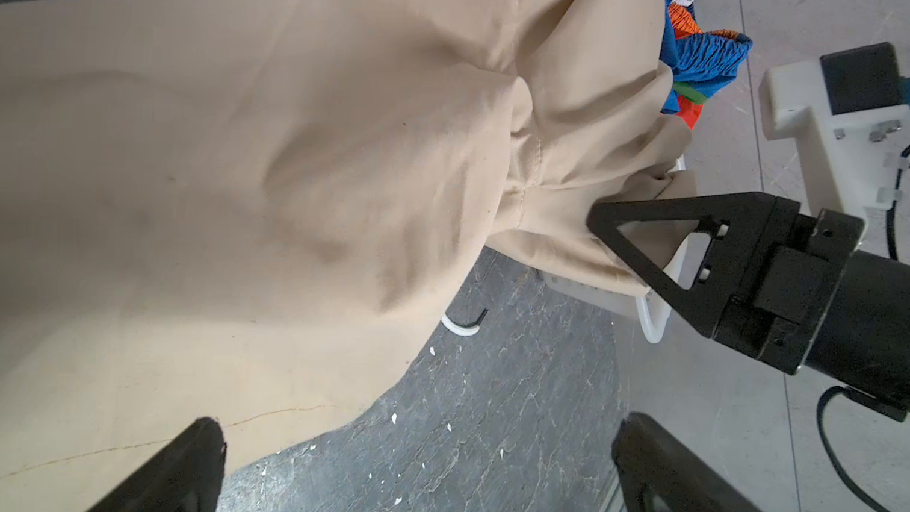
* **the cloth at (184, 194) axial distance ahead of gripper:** 9 centimetres
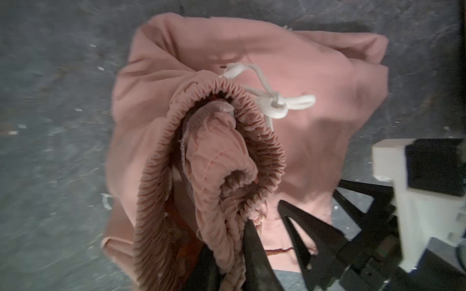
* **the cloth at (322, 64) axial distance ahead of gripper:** 15 centimetres
